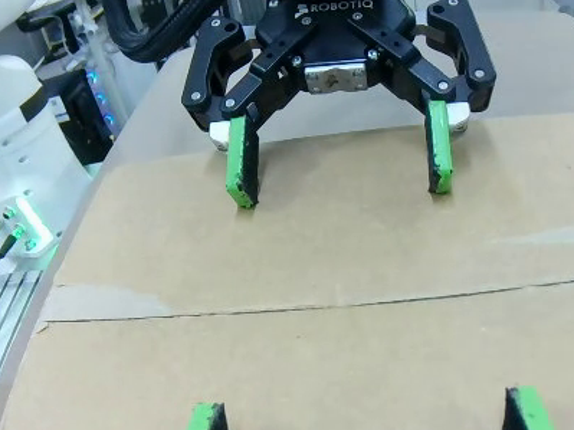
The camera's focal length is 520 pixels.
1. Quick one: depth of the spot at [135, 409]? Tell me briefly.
Estimated at 172 mm.
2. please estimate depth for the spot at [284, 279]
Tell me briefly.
I'd estimate 208 mm.
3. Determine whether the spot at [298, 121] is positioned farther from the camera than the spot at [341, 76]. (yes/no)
Yes.
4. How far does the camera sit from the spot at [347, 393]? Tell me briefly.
About 162 mm.
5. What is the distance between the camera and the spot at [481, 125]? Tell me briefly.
I'd estimate 262 mm.
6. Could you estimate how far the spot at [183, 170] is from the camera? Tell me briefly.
281 mm.
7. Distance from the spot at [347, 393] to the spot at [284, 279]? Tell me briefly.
About 60 mm, straight-line.
